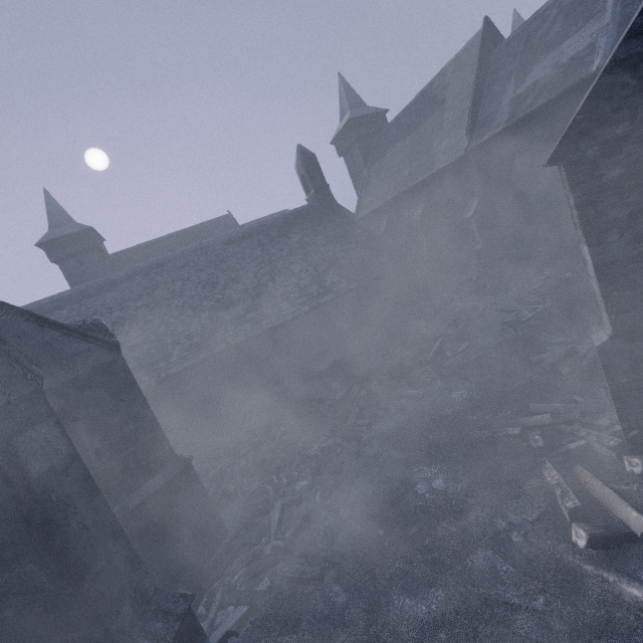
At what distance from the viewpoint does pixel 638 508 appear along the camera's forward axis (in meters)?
4.15

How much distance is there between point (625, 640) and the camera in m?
3.06

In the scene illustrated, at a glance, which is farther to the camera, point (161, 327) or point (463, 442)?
point (161, 327)

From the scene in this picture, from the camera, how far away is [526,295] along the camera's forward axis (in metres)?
13.8

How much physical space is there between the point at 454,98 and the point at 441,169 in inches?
176

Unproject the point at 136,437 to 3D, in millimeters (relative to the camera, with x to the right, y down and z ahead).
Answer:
(-3275, 2050, 5680)

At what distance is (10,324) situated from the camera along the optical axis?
480 cm

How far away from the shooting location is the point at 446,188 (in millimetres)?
19969

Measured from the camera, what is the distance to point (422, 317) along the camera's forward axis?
15.7 m

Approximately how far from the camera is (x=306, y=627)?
15.2ft

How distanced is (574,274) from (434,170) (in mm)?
10412

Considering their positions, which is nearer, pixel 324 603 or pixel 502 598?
pixel 502 598

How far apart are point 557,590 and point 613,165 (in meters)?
4.95

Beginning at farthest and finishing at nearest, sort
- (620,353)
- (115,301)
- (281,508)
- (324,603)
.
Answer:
1. (115,301)
2. (281,508)
3. (324,603)
4. (620,353)

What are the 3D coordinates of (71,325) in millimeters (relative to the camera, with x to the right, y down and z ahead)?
(-4274, 60, 5504)

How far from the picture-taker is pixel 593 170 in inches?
149

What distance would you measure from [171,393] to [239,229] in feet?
39.4

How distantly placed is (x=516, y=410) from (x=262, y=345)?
11.7m

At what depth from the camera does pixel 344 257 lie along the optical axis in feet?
63.7

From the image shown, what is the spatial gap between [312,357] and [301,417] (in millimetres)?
6336

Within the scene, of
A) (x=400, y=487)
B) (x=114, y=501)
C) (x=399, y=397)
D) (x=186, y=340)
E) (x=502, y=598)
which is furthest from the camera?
(x=186, y=340)

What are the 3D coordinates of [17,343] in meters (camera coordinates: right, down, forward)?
(-4.55, 0.32, 4.82)

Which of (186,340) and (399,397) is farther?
(186,340)
